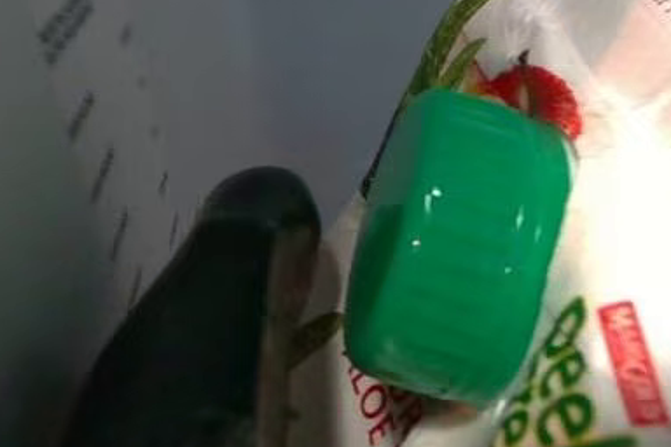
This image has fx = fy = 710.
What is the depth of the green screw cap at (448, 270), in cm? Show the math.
Physical span ≈ 2.8 cm
Edges: (417, 393), (493, 101)
Apparent span = √((493 − 417)² + (393 − 101)²) = 302 px
Distance = focal length × physical span ÷ apparent span = 710 × 2.8 ÷ 302 = 6.6 cm
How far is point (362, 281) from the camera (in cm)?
6.4
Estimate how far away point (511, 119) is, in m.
0.067
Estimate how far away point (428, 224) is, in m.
0.061
